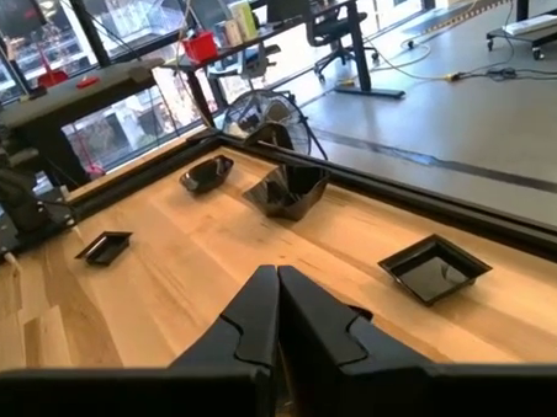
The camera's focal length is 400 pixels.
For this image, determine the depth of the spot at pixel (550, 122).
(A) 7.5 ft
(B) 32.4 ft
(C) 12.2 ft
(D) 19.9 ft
(A)
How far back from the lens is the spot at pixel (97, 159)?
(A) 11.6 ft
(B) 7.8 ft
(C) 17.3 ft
(A)
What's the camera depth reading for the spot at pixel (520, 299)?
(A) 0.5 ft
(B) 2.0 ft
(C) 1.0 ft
(C)
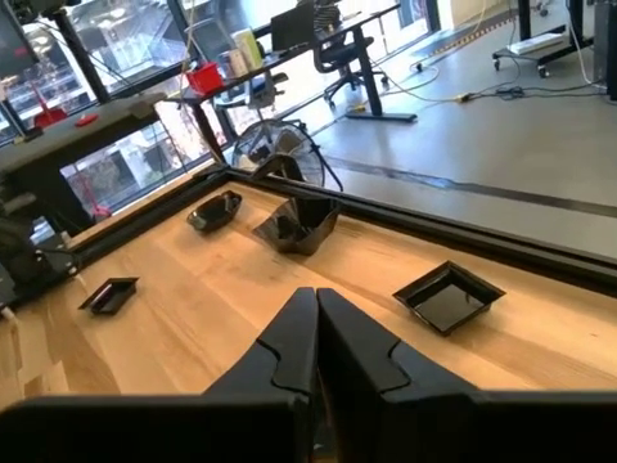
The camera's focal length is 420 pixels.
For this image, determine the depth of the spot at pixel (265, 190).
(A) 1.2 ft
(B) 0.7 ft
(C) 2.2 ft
(C)
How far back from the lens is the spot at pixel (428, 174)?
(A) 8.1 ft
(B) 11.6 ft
(A)
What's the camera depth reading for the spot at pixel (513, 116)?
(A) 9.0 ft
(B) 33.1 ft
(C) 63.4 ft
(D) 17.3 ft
(A)
